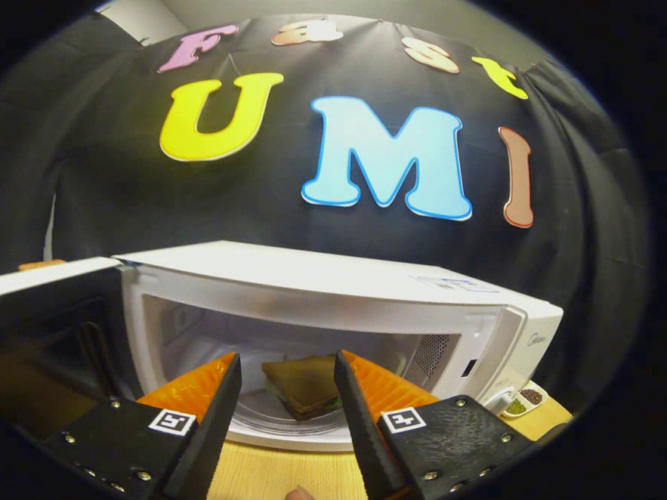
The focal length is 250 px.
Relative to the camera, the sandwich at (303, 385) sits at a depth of 235mm.
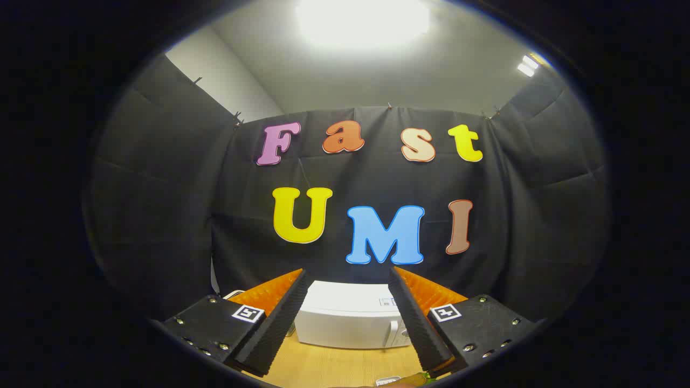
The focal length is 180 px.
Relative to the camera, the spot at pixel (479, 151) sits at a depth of 763mm.
